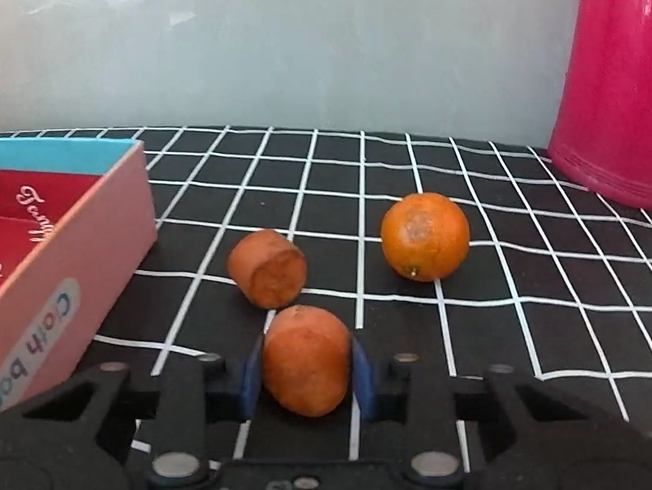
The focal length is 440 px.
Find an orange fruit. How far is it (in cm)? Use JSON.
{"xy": [427, 234], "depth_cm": 18.5}
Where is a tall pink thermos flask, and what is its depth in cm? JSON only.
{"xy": [646, 39], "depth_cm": 22.5}
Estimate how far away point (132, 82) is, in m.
0.388
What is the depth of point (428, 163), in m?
0.320
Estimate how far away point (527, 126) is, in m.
0.372
